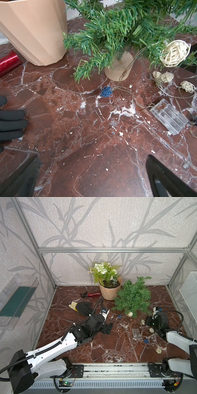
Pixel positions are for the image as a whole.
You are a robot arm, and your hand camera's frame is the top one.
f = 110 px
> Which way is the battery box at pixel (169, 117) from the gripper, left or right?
Should be right.
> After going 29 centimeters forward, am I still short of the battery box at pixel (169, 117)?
no
